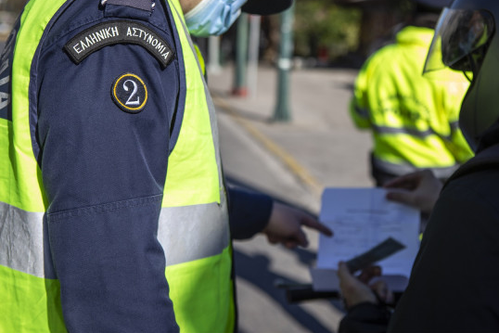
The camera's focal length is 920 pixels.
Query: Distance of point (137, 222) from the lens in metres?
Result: 1.35
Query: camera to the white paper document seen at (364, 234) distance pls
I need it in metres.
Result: 1.76
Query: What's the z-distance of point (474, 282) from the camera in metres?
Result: 1.24
